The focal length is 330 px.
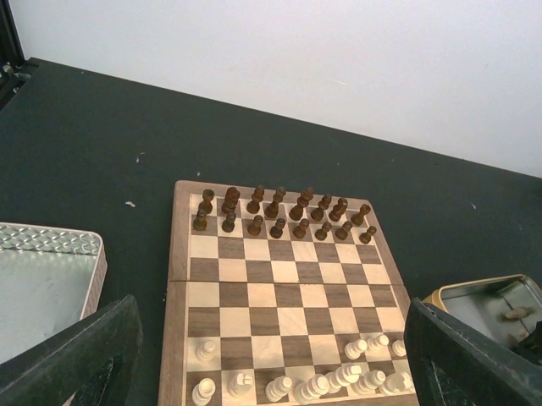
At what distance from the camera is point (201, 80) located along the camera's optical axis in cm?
60.6

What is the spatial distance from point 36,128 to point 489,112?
2.641 feet

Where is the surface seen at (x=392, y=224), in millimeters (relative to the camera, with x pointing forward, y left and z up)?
(524, -191, -30)

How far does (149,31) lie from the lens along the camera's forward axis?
1.764ft

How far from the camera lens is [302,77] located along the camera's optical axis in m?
0.61

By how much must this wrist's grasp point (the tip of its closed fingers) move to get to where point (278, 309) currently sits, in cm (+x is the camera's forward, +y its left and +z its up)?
(25.5, -0.6, -7.7)

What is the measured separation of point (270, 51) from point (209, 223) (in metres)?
0.34

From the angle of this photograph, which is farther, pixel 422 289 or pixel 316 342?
pixel 422 289

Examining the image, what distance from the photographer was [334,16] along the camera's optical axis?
0.53m

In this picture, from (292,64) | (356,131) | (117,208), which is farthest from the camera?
(356,131)

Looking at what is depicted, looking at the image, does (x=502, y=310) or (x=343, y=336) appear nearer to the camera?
(x=343, y=336)

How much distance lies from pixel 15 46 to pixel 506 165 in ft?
3.39

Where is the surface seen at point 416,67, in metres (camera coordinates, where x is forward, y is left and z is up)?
(0.596, -0.262, 0.252)

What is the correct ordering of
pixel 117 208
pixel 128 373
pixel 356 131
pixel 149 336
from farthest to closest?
1. pixel 356 131
2. pixel 117 208
3. pixel 149 336
4. pixel 128 373

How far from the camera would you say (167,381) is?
28.0 cm

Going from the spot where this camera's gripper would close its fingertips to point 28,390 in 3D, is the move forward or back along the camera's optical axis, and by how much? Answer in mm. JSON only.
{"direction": "back", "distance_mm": 42}

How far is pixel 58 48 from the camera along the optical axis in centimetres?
55.4

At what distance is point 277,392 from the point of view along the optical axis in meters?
0.28

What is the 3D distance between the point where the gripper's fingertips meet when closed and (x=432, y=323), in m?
0.04

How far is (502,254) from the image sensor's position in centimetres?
55.5

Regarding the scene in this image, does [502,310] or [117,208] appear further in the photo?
[502,310]

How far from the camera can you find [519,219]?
2.096ft

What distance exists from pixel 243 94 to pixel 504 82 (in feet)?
1.63

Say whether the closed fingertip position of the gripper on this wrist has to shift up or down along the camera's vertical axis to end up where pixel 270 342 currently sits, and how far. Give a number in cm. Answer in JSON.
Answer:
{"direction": "down", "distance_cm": 10.2}

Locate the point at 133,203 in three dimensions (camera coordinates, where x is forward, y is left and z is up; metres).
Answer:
(0.414, 0.173, 0.003)

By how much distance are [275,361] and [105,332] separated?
0.893 feet

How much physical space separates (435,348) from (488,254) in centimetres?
56.8
